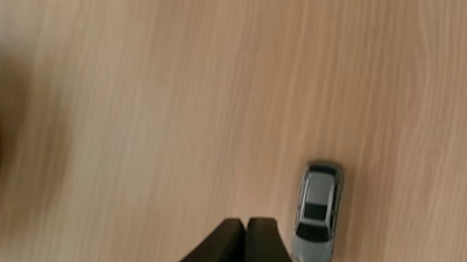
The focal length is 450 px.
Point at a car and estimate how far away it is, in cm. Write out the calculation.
Location: (312, 241)
Edges: (297, 211), (336, 217)
Apparent size = sqrt((336 - 297)^2 + (217 - 211)^2) = 39 px
Physical size: about 2.5 cm
Distance = focal length * physical size / apparent size = 450 * 2.5 / 39 = 28.8 cm
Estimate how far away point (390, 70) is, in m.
0.306
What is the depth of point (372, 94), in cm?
30.5
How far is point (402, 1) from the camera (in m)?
0.310
